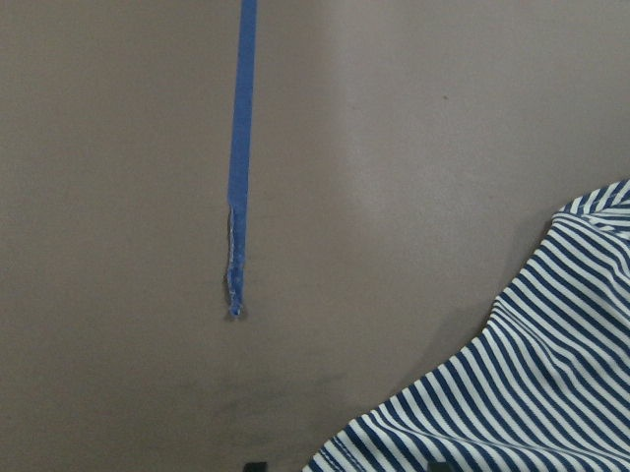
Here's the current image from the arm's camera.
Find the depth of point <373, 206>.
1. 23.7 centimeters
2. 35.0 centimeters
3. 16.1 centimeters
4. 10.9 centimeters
1
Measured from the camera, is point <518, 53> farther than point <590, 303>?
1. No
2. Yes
2
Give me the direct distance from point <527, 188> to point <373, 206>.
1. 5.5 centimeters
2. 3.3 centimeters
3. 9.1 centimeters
3
